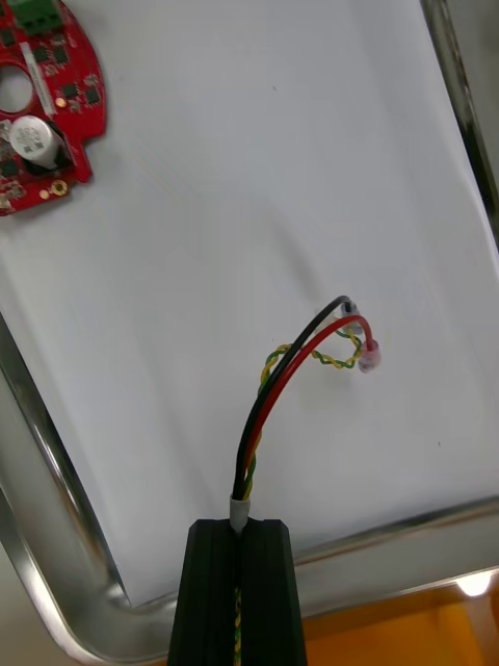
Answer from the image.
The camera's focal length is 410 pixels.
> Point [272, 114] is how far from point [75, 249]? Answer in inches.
4.0 in
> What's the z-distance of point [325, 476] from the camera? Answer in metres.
0.189 m
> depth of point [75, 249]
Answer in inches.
7.1 in
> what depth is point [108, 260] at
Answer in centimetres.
17.9 cm
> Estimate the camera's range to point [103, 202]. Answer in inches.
6.9 in
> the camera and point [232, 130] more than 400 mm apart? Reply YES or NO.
NO
